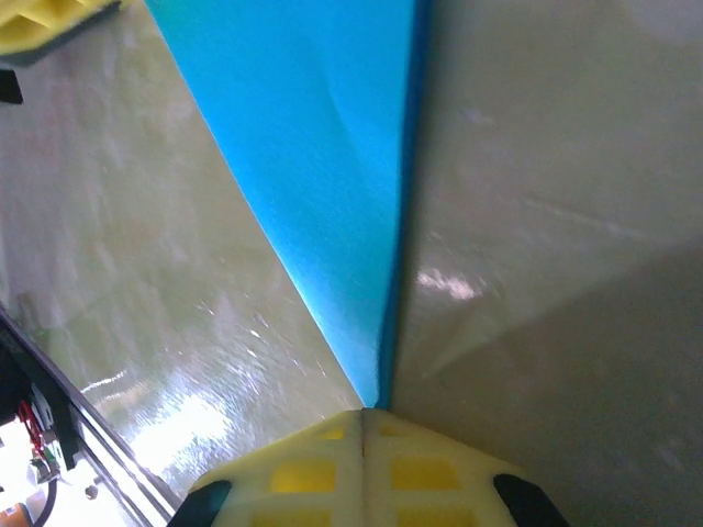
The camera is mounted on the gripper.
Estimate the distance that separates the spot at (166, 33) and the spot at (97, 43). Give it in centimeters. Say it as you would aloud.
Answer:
Four centimetres
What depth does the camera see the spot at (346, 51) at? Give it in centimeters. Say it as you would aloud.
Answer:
Seven centimetres
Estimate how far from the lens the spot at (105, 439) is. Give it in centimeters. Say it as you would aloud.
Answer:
Twenty-five centimetres
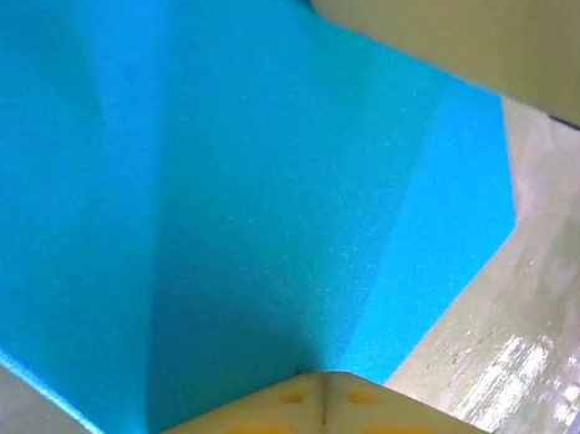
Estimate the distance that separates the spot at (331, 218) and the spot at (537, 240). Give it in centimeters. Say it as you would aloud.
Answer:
Nine centimetres
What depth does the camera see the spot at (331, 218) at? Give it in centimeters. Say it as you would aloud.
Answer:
Eight centimetres
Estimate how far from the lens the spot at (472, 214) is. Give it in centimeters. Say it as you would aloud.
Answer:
Eleven centimetres
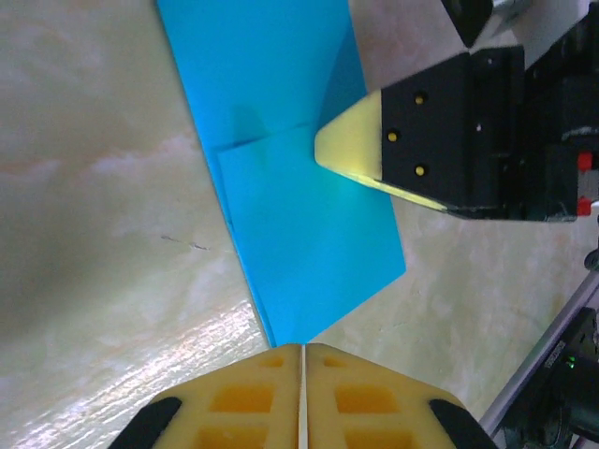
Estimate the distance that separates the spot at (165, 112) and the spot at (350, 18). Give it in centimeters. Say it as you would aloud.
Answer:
Eleven centimetres
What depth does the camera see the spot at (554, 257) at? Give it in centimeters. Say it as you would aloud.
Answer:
Thirty-six centimetres
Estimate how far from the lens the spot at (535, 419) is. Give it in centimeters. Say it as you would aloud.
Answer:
Thirty-two centimetres
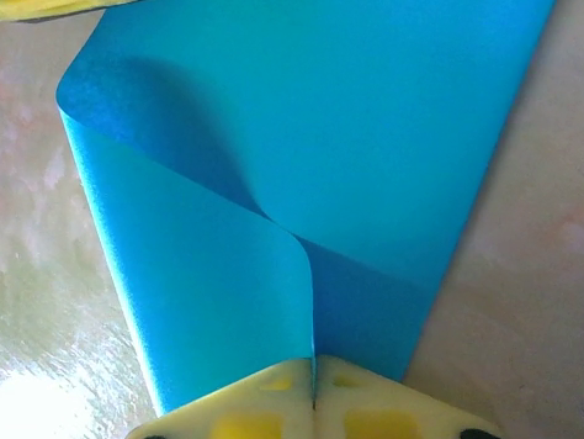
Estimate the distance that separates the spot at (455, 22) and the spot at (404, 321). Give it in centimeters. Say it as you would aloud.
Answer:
Five centimetres
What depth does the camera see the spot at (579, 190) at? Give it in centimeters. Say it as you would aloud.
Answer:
Seven centimetres
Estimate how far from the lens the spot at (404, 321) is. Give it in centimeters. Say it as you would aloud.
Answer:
Eight centimetres
